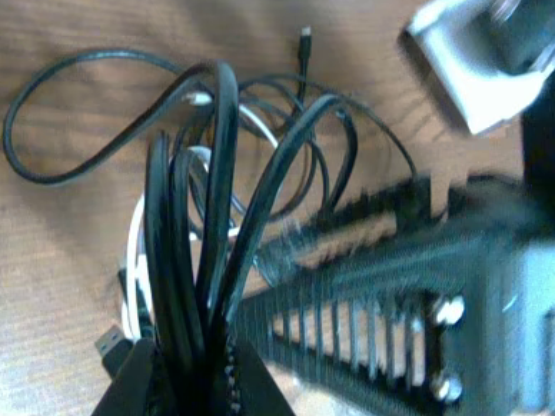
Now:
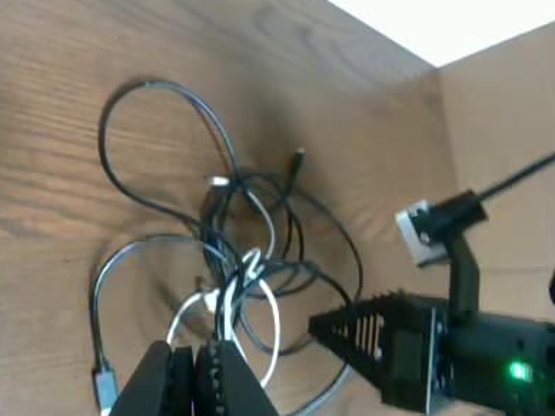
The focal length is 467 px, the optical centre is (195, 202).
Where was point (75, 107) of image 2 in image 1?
out of view
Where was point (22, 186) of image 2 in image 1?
out of view
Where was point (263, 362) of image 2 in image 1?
hidden
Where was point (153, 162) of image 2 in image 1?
[117, 67]
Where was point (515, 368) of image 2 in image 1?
out of view
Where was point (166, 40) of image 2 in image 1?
out of view
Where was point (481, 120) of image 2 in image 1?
out of view
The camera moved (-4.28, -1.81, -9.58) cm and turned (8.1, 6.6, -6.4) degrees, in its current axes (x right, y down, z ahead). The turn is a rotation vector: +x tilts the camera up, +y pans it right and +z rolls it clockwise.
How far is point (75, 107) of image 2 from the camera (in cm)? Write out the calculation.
Match in image 1: out of view, so can't triangulate
Depth ≈ 36.2 cm
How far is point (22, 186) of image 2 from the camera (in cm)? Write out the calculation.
Match in image 1: out of view, so can't triangulate
Depth ≈ 32.2 cm
